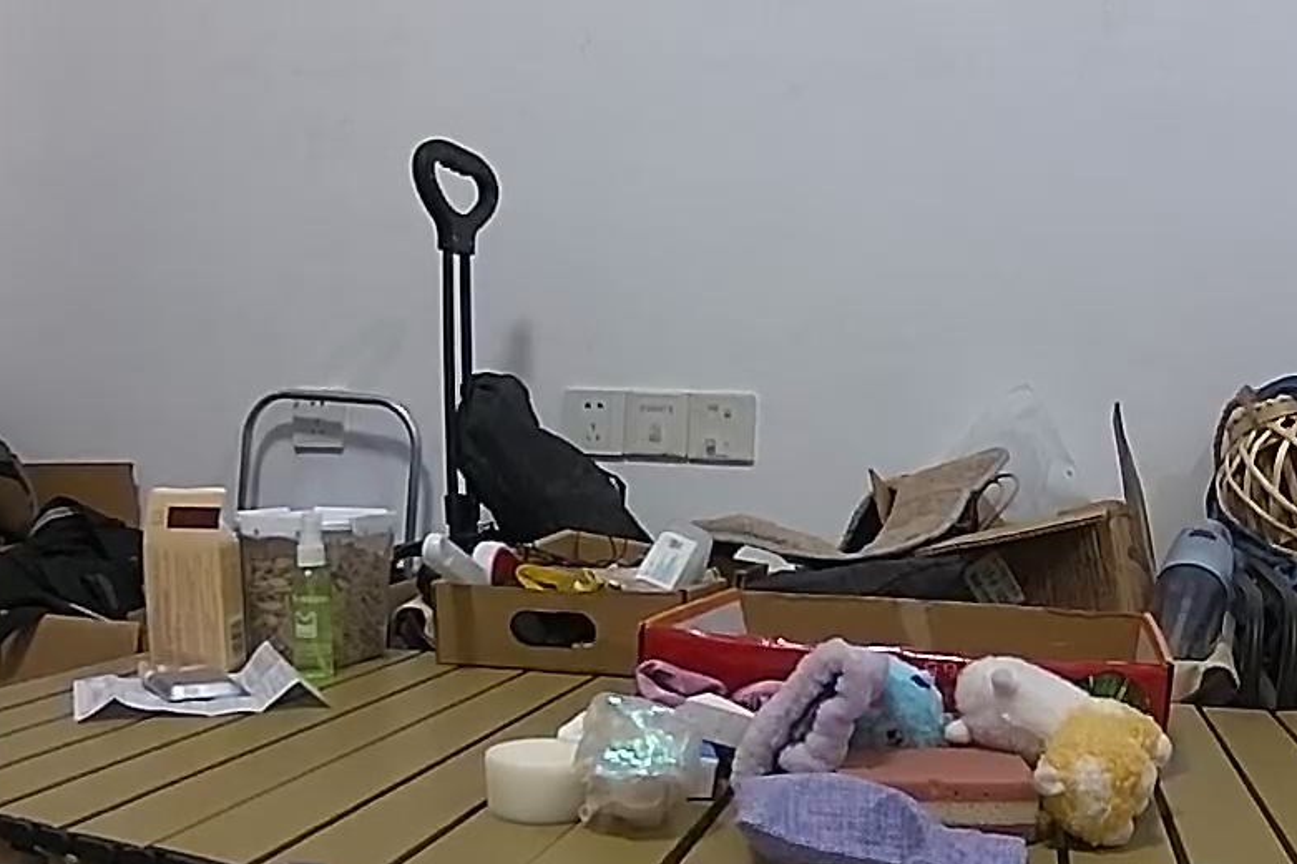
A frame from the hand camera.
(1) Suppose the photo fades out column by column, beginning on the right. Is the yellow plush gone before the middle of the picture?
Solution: yes
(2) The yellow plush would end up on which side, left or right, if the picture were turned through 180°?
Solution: left
